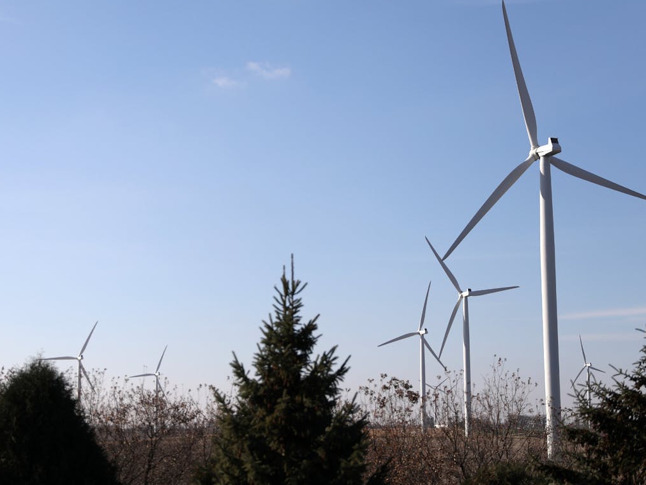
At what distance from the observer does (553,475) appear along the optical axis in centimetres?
1444

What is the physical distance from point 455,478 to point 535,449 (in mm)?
5525

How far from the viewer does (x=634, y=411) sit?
1453 cm

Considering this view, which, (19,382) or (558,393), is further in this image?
(558,393)

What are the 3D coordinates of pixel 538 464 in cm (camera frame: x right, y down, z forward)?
(401, 415, 1469)

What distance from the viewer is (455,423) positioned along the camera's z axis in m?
29.9

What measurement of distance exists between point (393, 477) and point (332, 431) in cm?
1427

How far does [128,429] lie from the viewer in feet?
91.2

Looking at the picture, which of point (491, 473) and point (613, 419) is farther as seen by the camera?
point (491, 473)

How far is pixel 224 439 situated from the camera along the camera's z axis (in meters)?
11.6

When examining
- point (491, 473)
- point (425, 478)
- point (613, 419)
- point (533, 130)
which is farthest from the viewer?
point (533, 130)

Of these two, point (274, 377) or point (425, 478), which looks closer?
point (274, 377)

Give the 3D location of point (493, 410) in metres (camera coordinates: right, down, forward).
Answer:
(6.78, 6.71, 31.41)

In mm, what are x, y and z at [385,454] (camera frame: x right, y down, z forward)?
(2067, 7070, 26023)

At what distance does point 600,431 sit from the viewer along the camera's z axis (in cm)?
1449

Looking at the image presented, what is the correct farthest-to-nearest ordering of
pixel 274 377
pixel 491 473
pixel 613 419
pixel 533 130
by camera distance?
pixel 533 130 > pixel 491 473 > pixel 613 419 > pixel 274 377

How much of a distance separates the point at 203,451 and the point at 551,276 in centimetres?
1453

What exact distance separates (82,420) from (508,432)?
1900 cm

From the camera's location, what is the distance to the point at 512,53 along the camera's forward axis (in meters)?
33.5

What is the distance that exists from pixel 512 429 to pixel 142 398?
1433 cm

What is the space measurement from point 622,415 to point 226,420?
24.7 ft

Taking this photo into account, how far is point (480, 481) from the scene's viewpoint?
1801 centimetres

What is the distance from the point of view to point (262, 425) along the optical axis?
37.0ft
